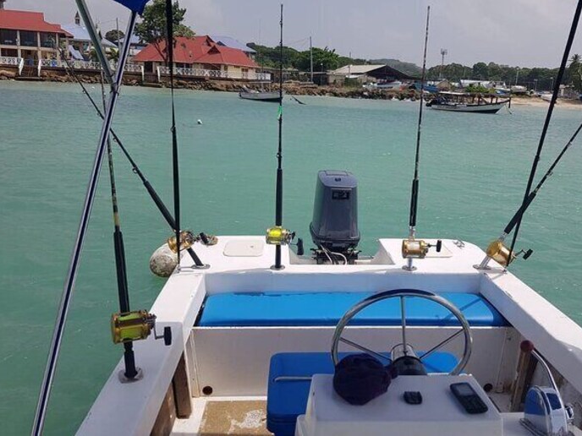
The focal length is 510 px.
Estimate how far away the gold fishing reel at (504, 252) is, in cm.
302.0
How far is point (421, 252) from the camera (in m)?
2.943
